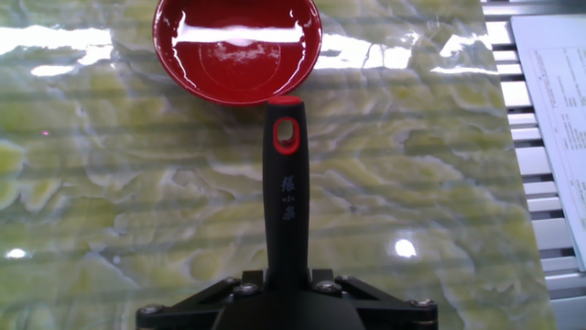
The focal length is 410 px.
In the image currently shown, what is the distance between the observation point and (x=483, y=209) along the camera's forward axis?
43.4cm

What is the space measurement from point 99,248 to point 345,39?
0.336m

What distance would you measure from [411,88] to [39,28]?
1.329 ft

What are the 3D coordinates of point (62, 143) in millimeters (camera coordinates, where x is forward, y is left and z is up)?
(407, 228, 17)

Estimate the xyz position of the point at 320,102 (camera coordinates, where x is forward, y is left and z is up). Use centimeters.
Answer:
(44.9, -2.6, 6.4)

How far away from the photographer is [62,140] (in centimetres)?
40.8

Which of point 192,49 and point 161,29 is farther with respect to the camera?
point 192,49

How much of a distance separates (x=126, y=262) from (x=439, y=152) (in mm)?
334

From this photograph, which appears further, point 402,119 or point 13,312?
point 402,119

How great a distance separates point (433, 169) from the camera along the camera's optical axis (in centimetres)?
44.1

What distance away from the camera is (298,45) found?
17.21 inches

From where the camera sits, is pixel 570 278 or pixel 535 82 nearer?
pixel 570 278

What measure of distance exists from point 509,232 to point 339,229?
179 millimetres

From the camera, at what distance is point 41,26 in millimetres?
439

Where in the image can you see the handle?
(285, 197)

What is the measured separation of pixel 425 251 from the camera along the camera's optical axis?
1.363ft

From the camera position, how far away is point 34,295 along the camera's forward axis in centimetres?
36.7

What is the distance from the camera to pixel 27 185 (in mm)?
392
